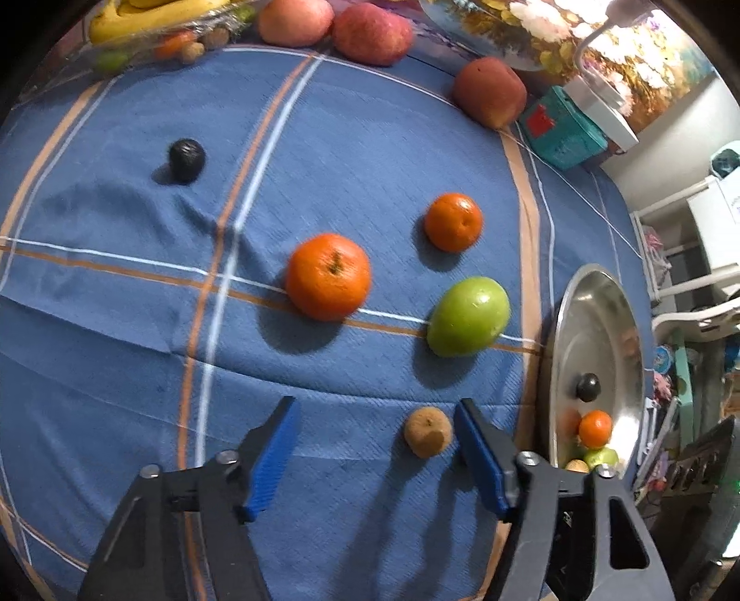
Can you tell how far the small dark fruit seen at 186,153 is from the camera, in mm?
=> I'd say 108 millimeters.
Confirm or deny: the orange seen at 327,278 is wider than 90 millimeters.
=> No
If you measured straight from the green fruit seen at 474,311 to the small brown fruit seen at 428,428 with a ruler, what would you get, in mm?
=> Looks like 62 millimeters.
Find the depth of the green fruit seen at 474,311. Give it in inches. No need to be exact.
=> 5 inches or so.
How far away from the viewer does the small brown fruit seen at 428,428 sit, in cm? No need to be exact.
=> 13 centimeters.
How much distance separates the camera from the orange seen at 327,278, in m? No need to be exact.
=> 0.11 meters from the camera.
